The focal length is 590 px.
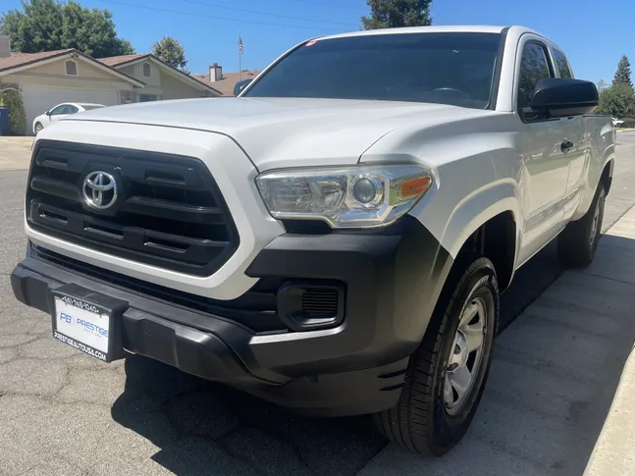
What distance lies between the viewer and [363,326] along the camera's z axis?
75.3 inches

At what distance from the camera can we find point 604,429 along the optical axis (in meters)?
2.62

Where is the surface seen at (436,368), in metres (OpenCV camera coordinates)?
(0.45, 0.50, 2.27)

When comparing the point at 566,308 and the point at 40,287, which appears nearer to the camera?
the point at 40,287

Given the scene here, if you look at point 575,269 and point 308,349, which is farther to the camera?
point 575,269

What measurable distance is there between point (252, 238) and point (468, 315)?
1.17 m

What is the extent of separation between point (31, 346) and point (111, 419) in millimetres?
1011

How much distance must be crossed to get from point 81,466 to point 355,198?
1.58 metres

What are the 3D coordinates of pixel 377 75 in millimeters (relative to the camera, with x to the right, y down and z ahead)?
(358, -975, 3522)

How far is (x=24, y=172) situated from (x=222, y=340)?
12.3 meters

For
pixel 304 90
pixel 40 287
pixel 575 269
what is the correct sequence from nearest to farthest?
pixel 40 287 < pixel 304 90 < pixel 575 269

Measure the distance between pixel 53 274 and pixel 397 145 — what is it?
1.56 meters

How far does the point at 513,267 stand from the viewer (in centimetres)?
304

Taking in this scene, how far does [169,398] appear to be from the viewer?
296 cm

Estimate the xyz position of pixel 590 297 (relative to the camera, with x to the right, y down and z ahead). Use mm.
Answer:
(2256, 495, 4906)

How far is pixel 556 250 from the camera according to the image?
5938 millimetres

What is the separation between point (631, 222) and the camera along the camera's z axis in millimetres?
8242

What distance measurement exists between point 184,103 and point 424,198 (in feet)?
4.48

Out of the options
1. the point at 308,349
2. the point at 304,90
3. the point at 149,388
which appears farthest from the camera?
the point at 304,90

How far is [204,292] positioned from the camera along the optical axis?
79.9 inches

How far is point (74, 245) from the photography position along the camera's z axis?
7.98ft

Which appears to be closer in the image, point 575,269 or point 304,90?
point 304,90

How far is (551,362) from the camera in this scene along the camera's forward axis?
3.63 m
